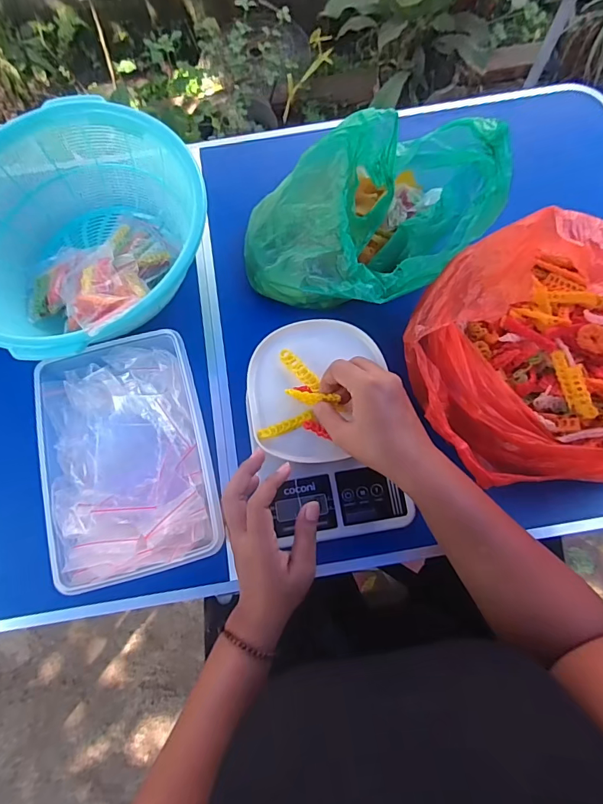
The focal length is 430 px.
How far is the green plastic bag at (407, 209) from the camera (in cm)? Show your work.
Edge pixels: (253, 208), (503, 208)
Physical span: about 27.4 cm
Span in pixels = 503 - 253 = 250 px
Depth = focal length * physical span / span in pixels = 430 * 27.4 / 250 = 47.1 cm
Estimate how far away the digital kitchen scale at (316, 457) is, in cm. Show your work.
Edge pixels: (302, 321), (345, 537)
Physical span: about 23.4 cm
Span in pixels = sqrt((345 - 302)^2 + (537 - 321)^2) = 220 px
Depth = focal length * physical span / span in pixels = 430 * 23.4 / 220 = 45.7 cm
